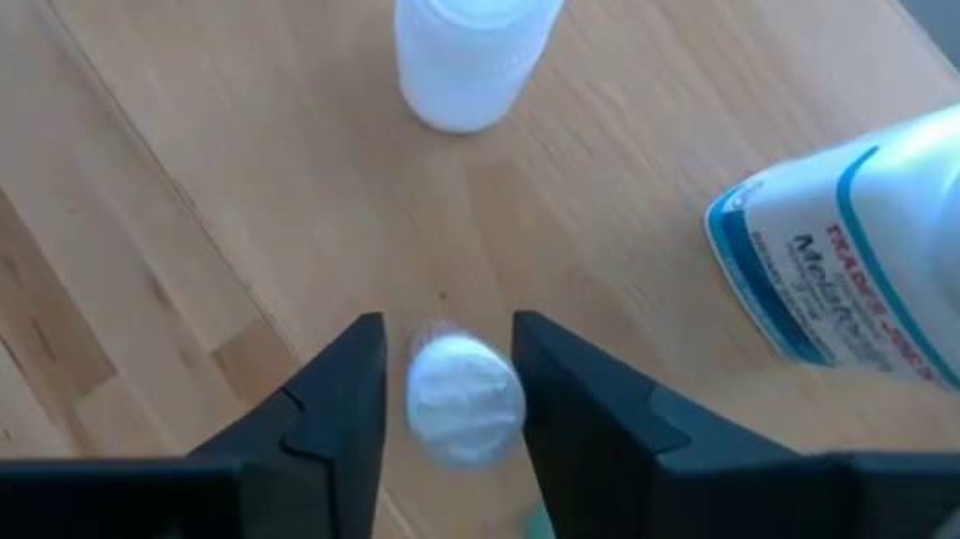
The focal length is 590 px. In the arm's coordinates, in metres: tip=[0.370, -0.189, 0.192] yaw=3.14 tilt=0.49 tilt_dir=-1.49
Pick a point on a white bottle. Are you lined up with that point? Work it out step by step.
White bottle: at (480, 13)
Going straight down, the gripper lands at: (458, 335)
Gap right in the picture ≈ 0.004 m
Gap up in the picture ≈ 0.057 m
Picture right, in the arm's axes = (cos(yaw), sin(yaw)) = (cos(3.14), sin(3.14)) = (-1.000, 0.002)
Picture up, in the arm's axes = (-sin(yaw), cos(yaw)) = (-0.002, -1.000)
Move = gap right · picture right + gap up · picture up = 0.004 · (-1.000, 0.002) + 0.057 · (-0.002, -1.000) = (-0.004, -0.057) m
Target = tip + move = (0.370, -0.189) + (-0.004, -0.057) = (0.366, -0.246) m
Distance to move = √((-0.004)² + (-0.057)²) = 0.057 m
Lined up (within 0.02 m)? 0.057 ≥ 0.02, so no
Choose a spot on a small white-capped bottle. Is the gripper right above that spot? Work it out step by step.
Small white-capped bottle: at (465, 401)
Going straight down, the gripper lands at: (458, 335)
Gap right in the picture ≈ 0.000 m
Gap up in the picture ≈ -0.009 m
Picture right, in the arm's axes = (cos(yaw), sin(yaw)) = (cos(3.14), sin(3.14)) = (-1.000, 0.002)
Picture up, in the arm's axes = (-sin(yaw), cos(yaw)) = (-0.002, -1.000)
Move = gap right · picture right + gap up · picture up = 0.000 · (-1.000, 0.002) + (-0.009) · (-0.002, -1.000) = (0.000, 0.009) m
Target = tip + move = (0.370, -0.189) + (0.000, 0.009) = (0.370, -0.180) m
Distance to move = √(0.000² + 0.009²) = 0.009 m
Lined up (within 0.02 m)? 0.009 < 0.02, so yes
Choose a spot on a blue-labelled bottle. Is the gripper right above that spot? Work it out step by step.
Blue-labelled bottle: at (861, 253)
Going straight down, the gripper lands at: (458, 335)
Gap right in the picture ≈ 0.074 m
Gap up in the picture ≈ 0.015 m
Picture right, in the arm's axes = (cos(yaw), sin(yaw)) = (cos(3.14), sin(3.14)) = (-1.000, 0.002)
Picture up, in the arm's axes = (-sin(yaw), cos(yaw)) = (-0.002, -1.000)
Move = gap right · picture right + gap up · picture up = 0.074 · (-1.000, 0.002) + 0.015 · (-0.002, -1.000) = (-0.074, -0.015) m
Target = tip + move = (0.370, -0.189) + (-0.074, -0.015) = (0.296, -0.204) m
Distance to move = √((-0.074)² + (-0.015)²) = 0.076 m
Lined up (within 0.02 m)? 0.076 ≥ 0.02, so no
